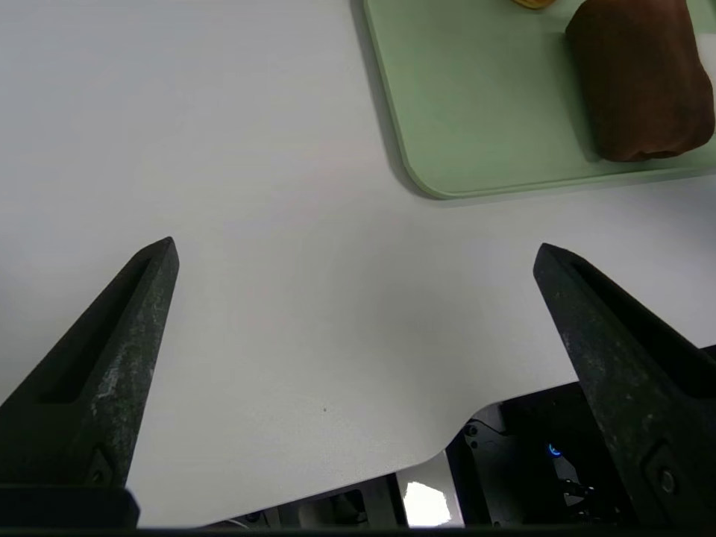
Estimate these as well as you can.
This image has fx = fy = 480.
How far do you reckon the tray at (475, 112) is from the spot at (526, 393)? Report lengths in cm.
Somewhere around 21.2 cm.

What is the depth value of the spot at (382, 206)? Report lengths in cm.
It's 33.9 cm away.

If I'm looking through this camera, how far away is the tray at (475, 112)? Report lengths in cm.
The depth is 38.2 cm.

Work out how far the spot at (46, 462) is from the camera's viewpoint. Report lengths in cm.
It's about 6.2 cm away.

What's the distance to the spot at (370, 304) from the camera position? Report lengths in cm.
Looks like 31.9 cm.

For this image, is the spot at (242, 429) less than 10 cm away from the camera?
No.

